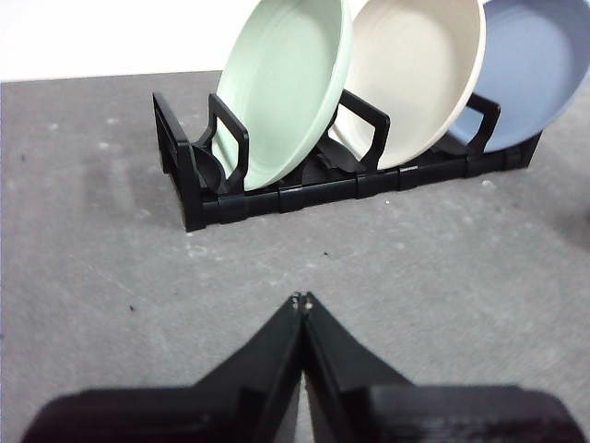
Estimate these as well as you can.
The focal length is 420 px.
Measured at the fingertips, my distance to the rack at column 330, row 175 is 29 cm.
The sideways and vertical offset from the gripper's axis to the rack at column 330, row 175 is 3 cm right and 3 cm down.
